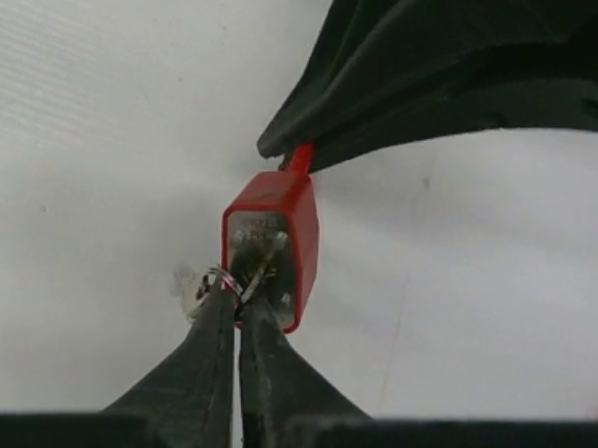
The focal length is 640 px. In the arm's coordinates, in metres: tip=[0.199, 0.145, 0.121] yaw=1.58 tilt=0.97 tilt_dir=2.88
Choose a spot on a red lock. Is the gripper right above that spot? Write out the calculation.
Red lock: pixel (270, 225)
Spot straight below the gripper: (139, 289)
Gap right in the picture: about 0.006 m
Gap up in the picture: about 0.020 m
Picture right, in the arm's axes = (cos(yaw), sin(yaw)) = (cos(1.58), sin(1.58)) = (-0.009, 1.000)
Picture up, in the arm's axes = (-sin(yaw), cos(yaw)) = (-1.000, -0.009)
Move = gap right * picture right + gap up * picture up = 0.006 * (-0.009, 1.000) + 0.020 * (-1.000, -0.009) = (-0.020, 0.006) m
New position = tip + move = (0.199, 0.145) + (-0.020, 0.006) = (0.179, 0.151) m
Distance to move = sqrt((-0.020)^2 + 0.006^2) = 0.021 m
Lined up (within 0.02 m)? 0.021 >= 0.02, so no
